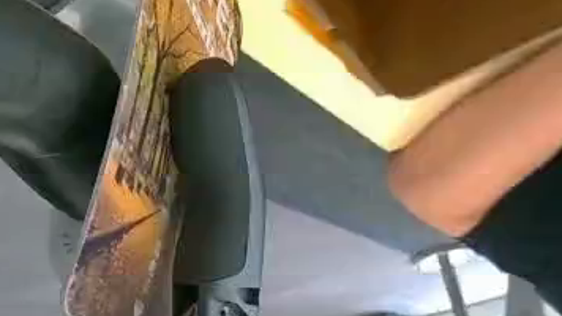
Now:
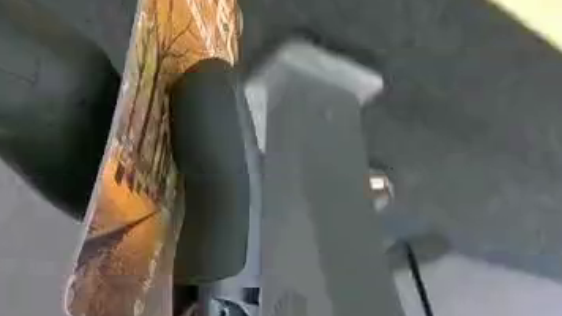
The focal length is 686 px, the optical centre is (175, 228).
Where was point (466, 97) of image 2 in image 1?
hidden
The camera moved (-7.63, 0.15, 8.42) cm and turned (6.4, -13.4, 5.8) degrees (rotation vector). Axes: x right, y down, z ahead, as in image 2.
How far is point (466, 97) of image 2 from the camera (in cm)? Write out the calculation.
In image 1: hidden, so can't triangulate
Depth ≈ 160.9 cm
